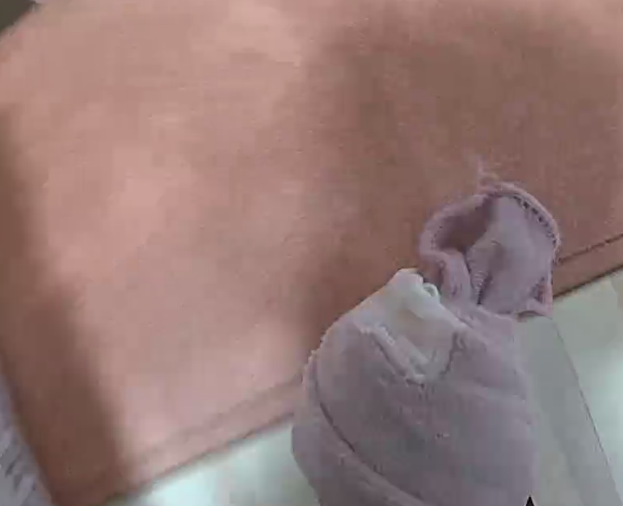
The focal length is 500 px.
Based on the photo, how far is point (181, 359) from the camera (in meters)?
0.172

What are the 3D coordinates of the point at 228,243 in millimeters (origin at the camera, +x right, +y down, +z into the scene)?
(-30, -4, 176)

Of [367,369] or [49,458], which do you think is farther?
[49,458]

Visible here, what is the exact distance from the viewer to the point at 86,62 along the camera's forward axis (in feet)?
0.655

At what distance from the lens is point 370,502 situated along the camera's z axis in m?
0.083

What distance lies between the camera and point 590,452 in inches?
5.68

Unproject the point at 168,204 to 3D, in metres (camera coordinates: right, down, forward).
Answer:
(-0.054, -0.020, 0.181)

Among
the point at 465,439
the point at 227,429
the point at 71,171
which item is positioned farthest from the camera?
the point at 71,171

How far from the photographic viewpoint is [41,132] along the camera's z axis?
198mm

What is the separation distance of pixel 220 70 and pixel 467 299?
14.2 cm

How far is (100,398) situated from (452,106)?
0.556ft

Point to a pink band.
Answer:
[343, 86]

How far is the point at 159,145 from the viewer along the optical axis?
0.186m

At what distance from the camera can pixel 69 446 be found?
0.573 ft

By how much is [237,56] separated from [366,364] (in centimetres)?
14.6

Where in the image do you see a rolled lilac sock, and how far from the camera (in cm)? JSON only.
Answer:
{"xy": [424, 417], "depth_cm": 8.4}

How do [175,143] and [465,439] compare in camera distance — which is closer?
[465,439]

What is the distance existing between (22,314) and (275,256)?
11.5 cm

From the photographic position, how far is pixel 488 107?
0.556ft
